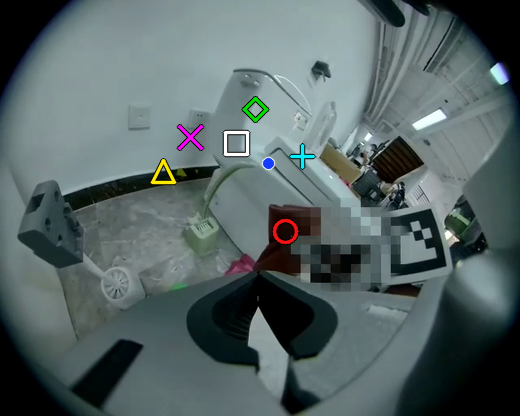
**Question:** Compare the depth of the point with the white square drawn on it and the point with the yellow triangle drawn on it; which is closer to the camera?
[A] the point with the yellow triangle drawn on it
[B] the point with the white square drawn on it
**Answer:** [B]

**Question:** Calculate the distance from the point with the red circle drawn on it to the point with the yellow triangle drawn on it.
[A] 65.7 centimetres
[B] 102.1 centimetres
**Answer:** [A]

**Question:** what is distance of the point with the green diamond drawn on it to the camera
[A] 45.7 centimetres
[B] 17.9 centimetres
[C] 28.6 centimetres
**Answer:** [C]

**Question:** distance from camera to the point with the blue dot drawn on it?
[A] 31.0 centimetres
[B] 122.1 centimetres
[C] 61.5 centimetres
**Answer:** [A]

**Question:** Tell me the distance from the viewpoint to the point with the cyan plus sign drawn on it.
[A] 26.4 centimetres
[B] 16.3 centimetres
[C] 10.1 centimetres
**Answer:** [A]

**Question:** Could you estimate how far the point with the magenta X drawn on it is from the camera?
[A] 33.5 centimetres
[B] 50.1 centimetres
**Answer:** [B]

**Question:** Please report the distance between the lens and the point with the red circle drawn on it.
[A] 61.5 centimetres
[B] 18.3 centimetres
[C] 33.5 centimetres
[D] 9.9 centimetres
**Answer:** [B]

